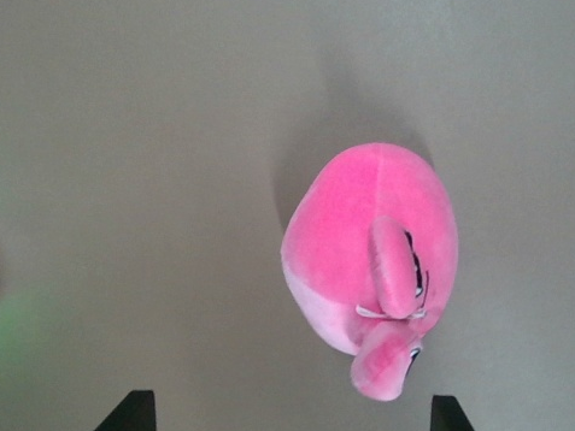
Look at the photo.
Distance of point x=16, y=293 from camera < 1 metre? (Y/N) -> Y.
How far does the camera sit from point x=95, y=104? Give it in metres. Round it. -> 0.50
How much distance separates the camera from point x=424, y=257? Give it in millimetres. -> 324
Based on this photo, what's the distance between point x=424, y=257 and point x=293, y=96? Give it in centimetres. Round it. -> 21
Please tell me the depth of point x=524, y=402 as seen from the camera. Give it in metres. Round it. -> 0.45
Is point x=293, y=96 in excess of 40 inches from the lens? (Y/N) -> N.
